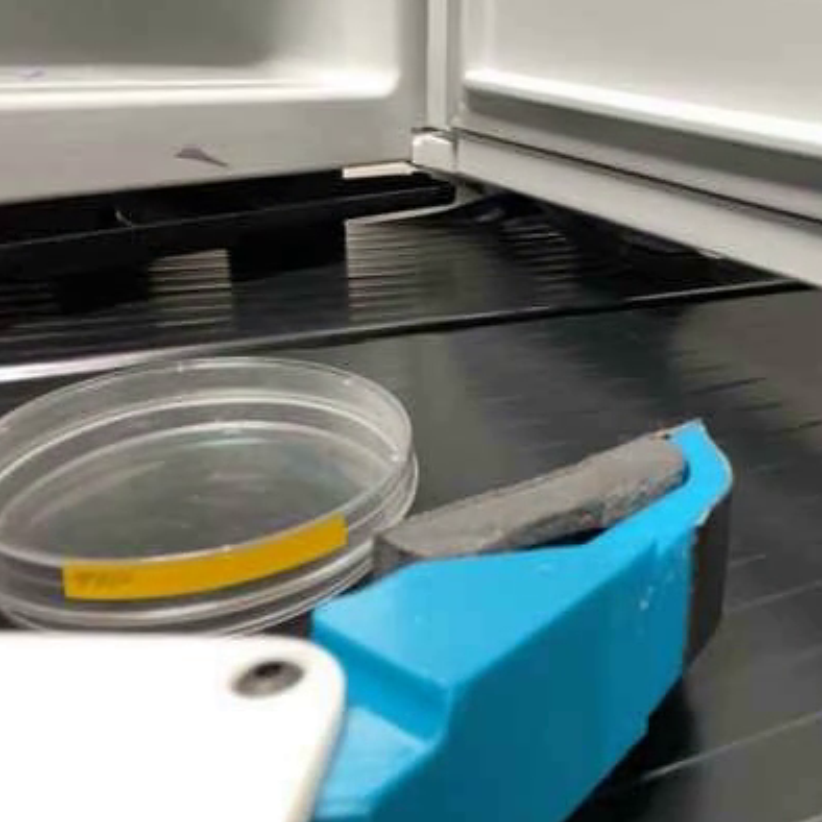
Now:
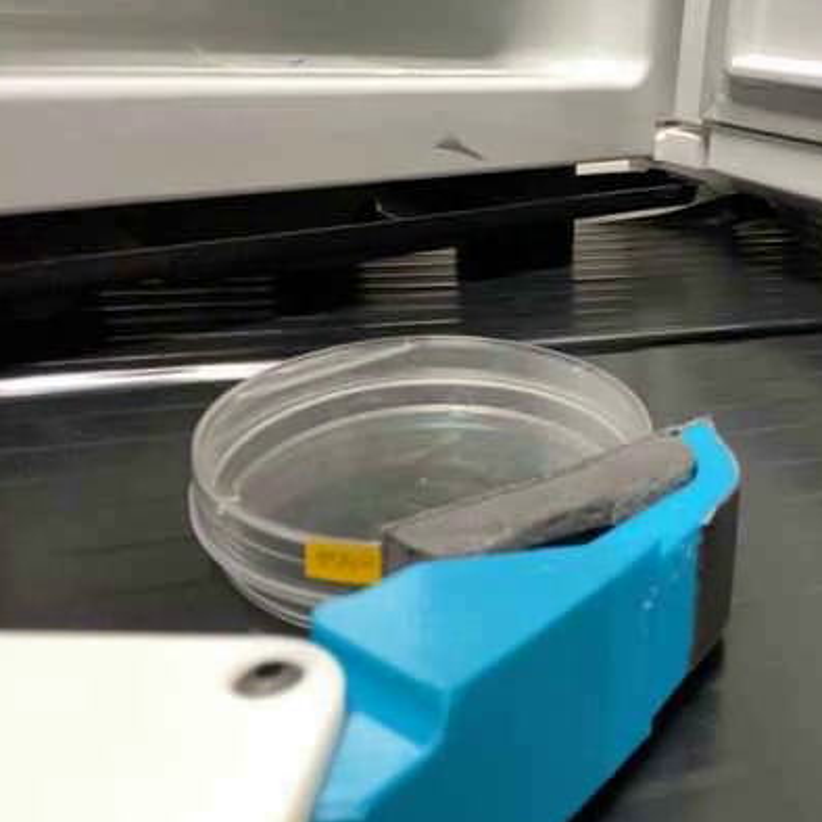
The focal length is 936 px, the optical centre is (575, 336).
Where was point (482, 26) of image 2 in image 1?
[244, 33]
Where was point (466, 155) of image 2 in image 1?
[213, 164]
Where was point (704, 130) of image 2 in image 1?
[453, 137]
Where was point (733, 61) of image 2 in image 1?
[467, 75]
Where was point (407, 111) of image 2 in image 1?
[148, 125]
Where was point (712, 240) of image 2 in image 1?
[480, 237]
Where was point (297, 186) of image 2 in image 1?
[35, 201]
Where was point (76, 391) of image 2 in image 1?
out of view
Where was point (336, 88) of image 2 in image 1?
[70, 106]
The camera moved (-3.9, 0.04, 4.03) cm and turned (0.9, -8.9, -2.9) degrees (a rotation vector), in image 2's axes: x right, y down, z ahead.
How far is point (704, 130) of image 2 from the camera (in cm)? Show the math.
In image 1: (453, 137)
Lens distortion: small
Corrected for the turn = (453, 137) rotated by (-0.9, 8.9, 2.9) degrees = (609, 152)
Disparity in x = 609 - 704 = -95 px
Pixels from centre = 609 - 575 = 34 px
Depth = (focal length · move right - pixels from centre · move ahead) / disparity = (936 · (-3.9) - 34 · 4.03) / (-95) = (-3650.4 - 137.02) / (-95) = -3787.42 / (-95) = 39.9 cm
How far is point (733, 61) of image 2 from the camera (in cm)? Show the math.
In image 1: (467, 75)
Lens distortion: small
Corrected for the turn = (467, 75) rotated by (-0.9, 8.9, 2.9) degrees = (626, 91)
Disparity in x = 626 - 733 = -107 px
Pixels from centre = 626 - 575 = 51 px
Depth = (focal length · move right - pixels from centre · move ahead) / disparity = (936 · (-3.9) - 51 · 4.03) / (-107) = (-3650.4 - 205.53) / (-107) = -3855.93 / (-107) = 36.0 cm
